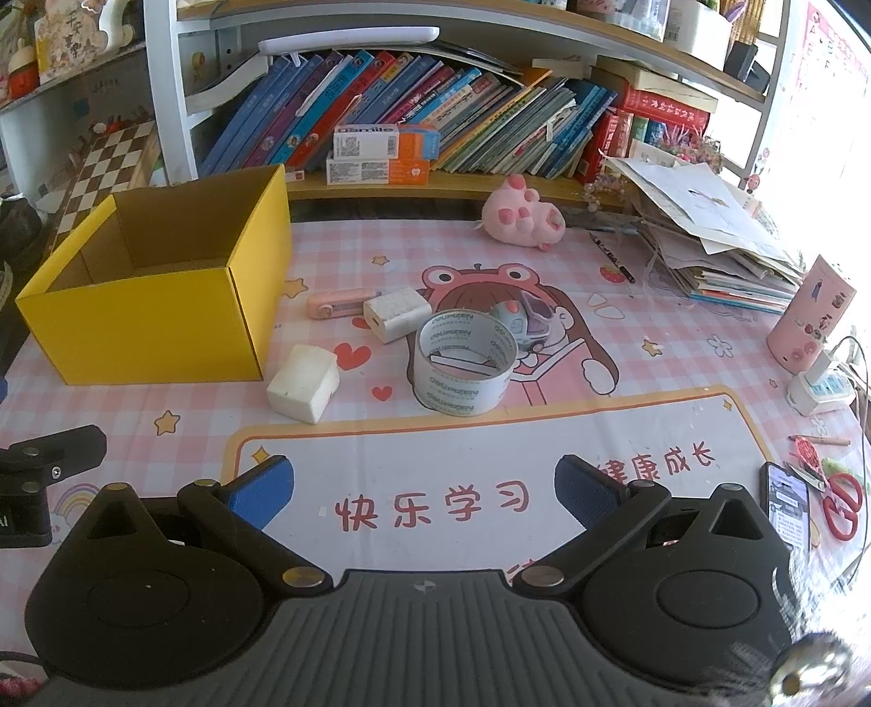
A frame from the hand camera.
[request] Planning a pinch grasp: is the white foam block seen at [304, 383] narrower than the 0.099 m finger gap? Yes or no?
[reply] Yes
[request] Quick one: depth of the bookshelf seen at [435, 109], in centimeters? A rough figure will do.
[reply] Around 51 cm
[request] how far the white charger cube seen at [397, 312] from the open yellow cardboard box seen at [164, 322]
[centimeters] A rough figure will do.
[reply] Around 20 cm
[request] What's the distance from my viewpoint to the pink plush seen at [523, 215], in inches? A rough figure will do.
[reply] Around 18 in
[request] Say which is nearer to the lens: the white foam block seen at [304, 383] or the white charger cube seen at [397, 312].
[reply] The white foam block
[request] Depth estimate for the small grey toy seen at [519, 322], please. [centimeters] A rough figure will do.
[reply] Around 36 cm
